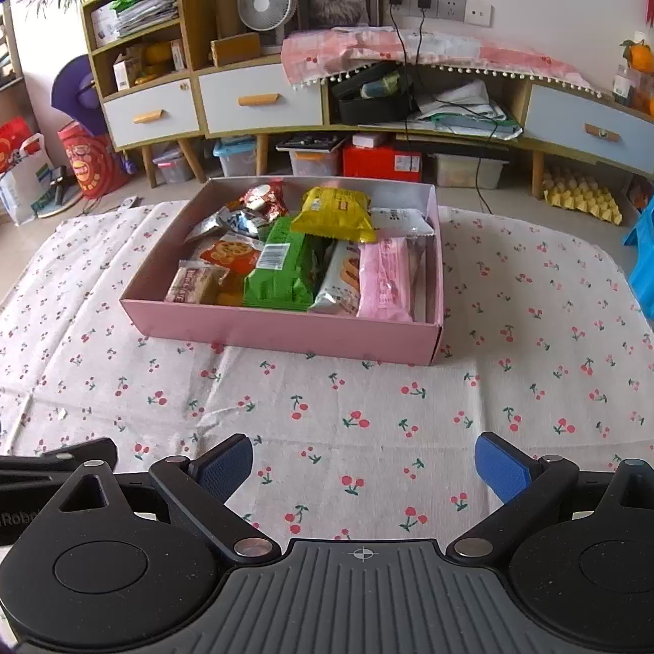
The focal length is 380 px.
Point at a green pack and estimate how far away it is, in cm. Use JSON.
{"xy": [282, 271], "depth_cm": 26.5}
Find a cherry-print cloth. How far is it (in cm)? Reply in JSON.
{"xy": [364, 403], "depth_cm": 25.3}
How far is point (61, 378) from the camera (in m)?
0.258
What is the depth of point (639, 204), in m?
1.016
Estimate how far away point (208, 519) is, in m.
0.063
